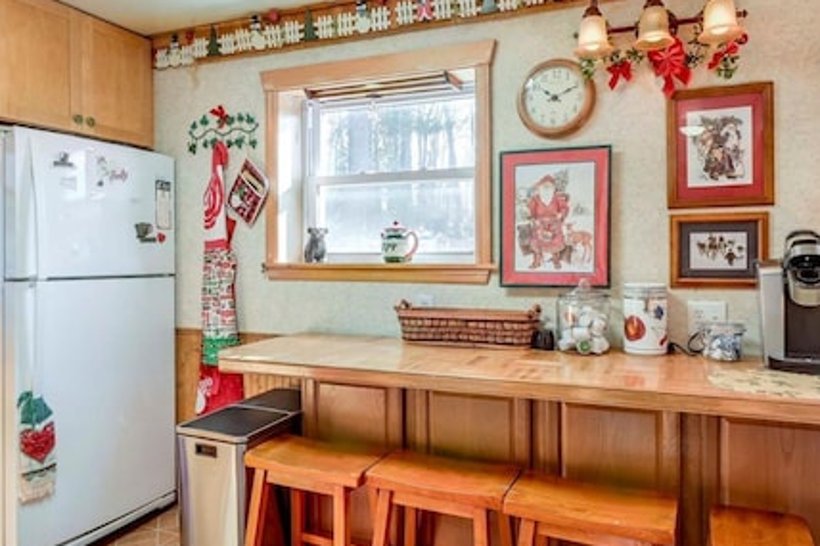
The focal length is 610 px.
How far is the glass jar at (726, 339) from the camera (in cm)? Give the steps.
Opposite edges: (702, 341), (743, 341)
Actual span ≈ 13.9 cm
Span in pixels = 743 - 702 = 41 px
Depth = focal length × actual span / span in pixels = 610 × 13.9 / 41 = 206.8 cm
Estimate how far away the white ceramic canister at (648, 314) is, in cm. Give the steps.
Opposite edges: (645, 282), (645, 355)
Actual span ≈ 25.7 cm
Span in pixels = 355 - 282 = 73 px
Depth = focal length × actual span / span in pixels = 610 × 25.7 / 73 = 214.8 cm
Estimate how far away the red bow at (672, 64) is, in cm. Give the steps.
Opposite edges: (649, 51), (672, 95)
Actual span ≈ 17.9 cm
Span in pixels = √((672 - 649)² + (95 - 51)²) = 50 px
Depth = focal length × actual span / span in pixels = 610 × 17.9 / 50 = 218.4 cm
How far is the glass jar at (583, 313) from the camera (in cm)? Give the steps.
Opposite edges: (583, 279), (583, 354)
Actual span ≈ 27.7 cm
Span in pixels = 354 - 279 = 75 px
Depth = focal length × actual span / span in pixels = 610 × 27.7 / 75 = 225.3 cm
